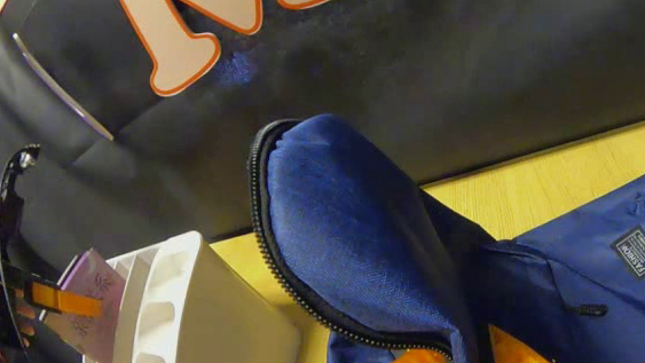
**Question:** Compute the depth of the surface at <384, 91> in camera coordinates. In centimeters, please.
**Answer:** 42.1 cm

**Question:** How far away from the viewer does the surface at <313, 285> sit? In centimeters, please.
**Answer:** 11.3 cm

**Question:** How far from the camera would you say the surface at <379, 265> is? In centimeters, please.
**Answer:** 10.9 cm

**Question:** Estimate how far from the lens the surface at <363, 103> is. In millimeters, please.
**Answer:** 441 mm

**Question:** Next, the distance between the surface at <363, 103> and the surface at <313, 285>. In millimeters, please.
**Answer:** 362 mm

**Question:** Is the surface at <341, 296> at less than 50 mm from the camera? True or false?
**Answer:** false

